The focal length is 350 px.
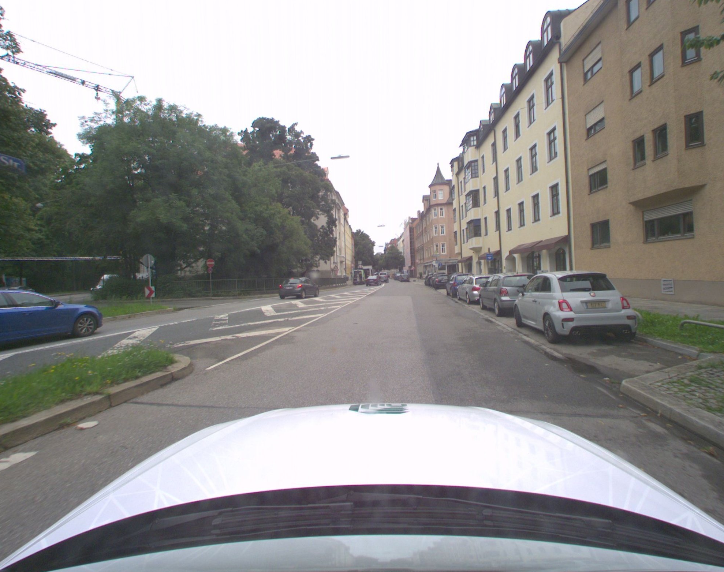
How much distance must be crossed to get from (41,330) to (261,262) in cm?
2903

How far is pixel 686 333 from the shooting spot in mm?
6488

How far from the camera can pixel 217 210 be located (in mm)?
25110

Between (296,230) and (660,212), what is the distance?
94.1 ft

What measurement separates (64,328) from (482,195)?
117 ft

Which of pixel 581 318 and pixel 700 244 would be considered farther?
pixel 700 244

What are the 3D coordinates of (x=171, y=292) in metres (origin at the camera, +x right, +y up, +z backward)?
(-13.63, -0.40, -26.08)

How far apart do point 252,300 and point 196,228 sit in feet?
35.9

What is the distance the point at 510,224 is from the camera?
29795 mm

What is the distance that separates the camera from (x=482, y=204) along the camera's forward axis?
36.9m

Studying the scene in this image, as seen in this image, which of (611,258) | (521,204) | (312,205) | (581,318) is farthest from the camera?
(312,205)

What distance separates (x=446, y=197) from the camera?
64829mm

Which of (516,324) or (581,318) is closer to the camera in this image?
(581,318)

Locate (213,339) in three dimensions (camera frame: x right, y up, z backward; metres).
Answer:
(-3.51, -1.25, -8.62)

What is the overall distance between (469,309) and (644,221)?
7787 mm

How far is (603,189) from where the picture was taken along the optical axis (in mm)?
16362

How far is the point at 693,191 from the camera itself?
37.6 feet

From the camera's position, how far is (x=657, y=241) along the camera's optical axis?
1324cm

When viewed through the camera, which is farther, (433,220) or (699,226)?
(433,220)

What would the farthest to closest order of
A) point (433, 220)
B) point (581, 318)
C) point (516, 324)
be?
1. point (433, 220)
2. point (516, 324)
3. point (581, 318)

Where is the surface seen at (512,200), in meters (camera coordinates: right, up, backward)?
(12.36, 6.90, -28.35)

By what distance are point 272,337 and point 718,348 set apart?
8.60 m

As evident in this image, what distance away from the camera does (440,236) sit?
64.9m
